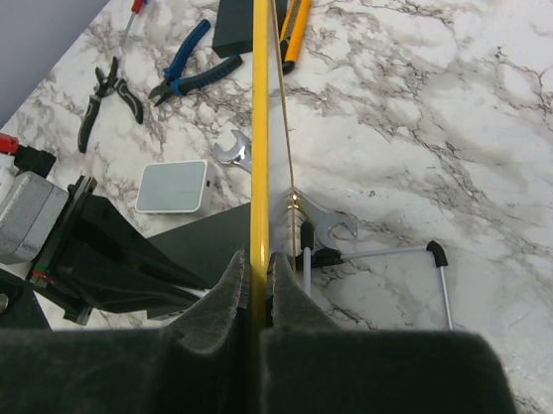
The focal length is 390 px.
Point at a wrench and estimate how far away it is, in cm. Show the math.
Position in the image: (239, 156)
Edges: (231, 164), (242, 131)
Size in the image = √((242 − 231)² + (164 − 131)²) = 35 px
Actual size ≈ 4.6 cm
Distance = focal length × actual size / size in the image = 390 × 4.6 / 35 = 51.3 cm
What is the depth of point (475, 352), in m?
0.032
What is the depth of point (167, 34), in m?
0.631
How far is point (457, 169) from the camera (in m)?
0.391
